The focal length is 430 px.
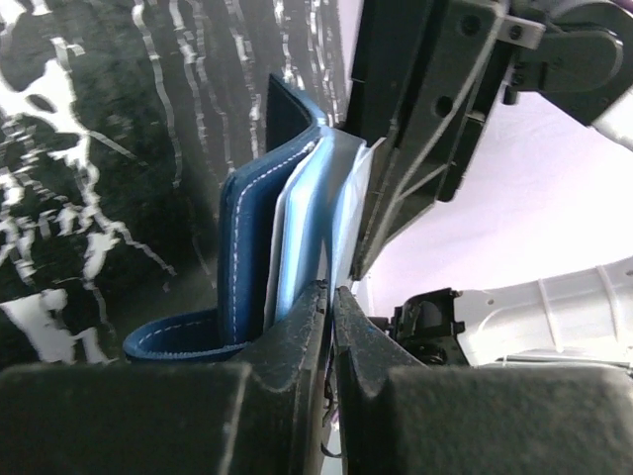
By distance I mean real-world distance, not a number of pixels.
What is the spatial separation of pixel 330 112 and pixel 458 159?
30.8cm

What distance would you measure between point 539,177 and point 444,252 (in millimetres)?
191

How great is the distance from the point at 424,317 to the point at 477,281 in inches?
13.38

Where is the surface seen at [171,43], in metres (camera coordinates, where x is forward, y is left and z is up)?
(0.196, 0.065, 0.088)

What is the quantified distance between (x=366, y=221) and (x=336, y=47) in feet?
1.372

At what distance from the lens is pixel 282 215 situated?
0.114 metres

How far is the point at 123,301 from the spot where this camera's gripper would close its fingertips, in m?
0.079

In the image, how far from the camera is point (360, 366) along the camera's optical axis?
7.8cm

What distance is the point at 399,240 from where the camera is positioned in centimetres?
73.1

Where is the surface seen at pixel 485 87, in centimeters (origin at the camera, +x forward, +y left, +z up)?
(20.7, -8.3, 7.4)

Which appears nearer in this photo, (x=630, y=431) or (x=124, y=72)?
(x=630, y=431)

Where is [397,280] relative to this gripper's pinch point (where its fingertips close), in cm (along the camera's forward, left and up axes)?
(62.5, -14.4, -5.9)

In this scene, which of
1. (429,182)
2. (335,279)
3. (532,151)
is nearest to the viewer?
(335,279)

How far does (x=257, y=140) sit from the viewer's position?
11.41 inches

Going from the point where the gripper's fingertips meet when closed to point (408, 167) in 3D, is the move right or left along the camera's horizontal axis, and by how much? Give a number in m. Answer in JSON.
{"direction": "right", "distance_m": 0.035}

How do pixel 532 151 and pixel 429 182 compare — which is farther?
pixel 532 151

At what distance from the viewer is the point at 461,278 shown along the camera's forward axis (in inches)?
29.09

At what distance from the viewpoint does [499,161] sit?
62.2 centimetres

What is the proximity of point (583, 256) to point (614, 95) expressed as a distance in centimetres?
49.9

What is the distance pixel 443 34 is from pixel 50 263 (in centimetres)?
16.5

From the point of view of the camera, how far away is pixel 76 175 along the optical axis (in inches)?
5.64

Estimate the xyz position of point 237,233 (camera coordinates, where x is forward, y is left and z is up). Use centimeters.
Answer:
(11.2, 2.0, 0.1)

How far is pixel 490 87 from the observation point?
0.205m

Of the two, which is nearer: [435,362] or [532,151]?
[435,362]

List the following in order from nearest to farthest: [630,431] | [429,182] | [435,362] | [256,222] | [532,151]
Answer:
[630,431], [256,222], [429,182], [435,362], [532,151]

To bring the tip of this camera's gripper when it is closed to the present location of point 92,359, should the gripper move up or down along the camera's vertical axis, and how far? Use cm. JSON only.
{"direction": "down", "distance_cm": 2.3}

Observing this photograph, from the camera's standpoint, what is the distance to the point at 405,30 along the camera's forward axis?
17.6cm
